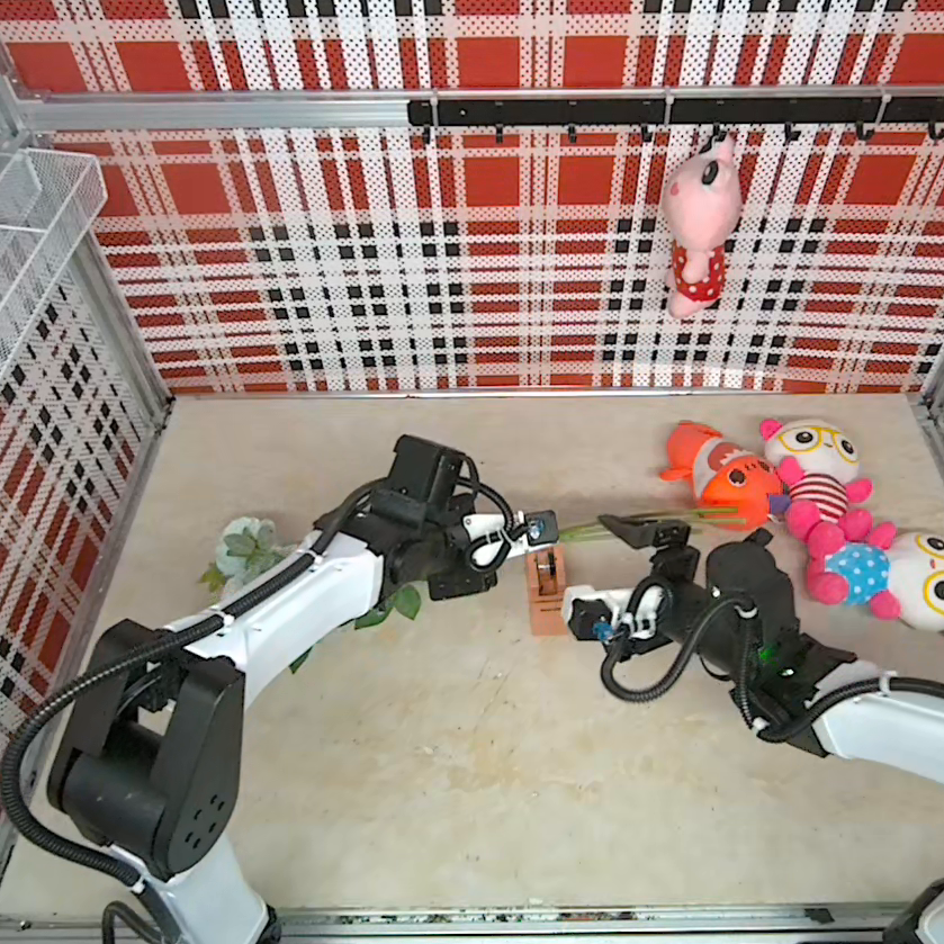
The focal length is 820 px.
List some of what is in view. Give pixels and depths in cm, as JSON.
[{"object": "pink striped owl plush", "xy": [818, 462], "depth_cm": 106.3}, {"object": "black hook rail", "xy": [428, 113], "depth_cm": 89.6}, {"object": "white wire mesh basket", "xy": [28, 230], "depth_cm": 79.6}, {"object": "pink hanging plush toy", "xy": [701, 194], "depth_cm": 91.5}]
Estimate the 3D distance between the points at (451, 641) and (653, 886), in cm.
34.3
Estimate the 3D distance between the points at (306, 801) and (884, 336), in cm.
99.9
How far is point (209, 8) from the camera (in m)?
0.844
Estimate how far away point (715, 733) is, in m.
0.908
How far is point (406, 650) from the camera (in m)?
0.978
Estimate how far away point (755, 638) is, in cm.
66.4
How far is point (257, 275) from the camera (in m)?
1.120
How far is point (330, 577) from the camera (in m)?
0.600
